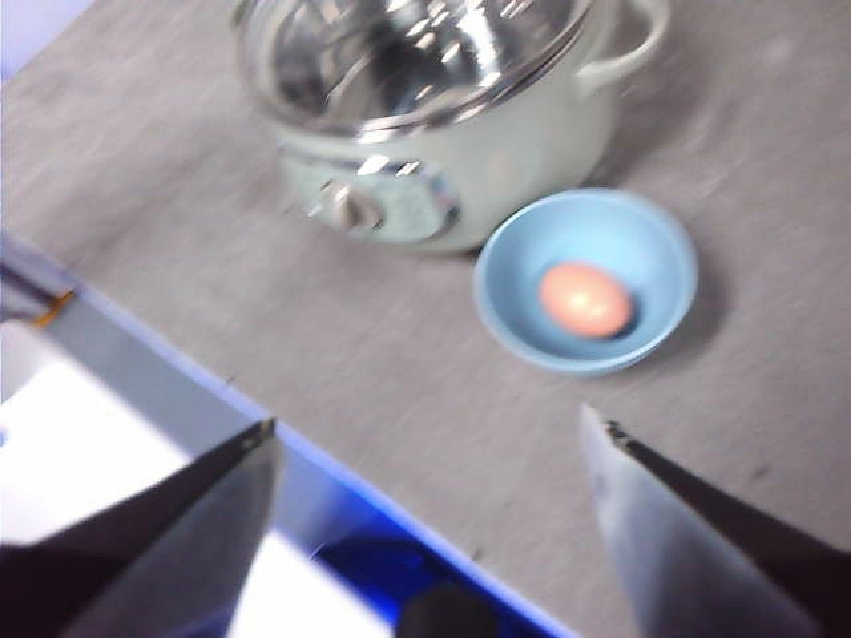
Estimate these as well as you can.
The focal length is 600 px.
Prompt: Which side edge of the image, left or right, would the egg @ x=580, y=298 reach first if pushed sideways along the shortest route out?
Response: right

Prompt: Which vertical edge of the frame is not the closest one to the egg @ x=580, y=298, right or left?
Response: left

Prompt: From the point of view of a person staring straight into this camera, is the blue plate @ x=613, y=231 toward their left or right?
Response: left

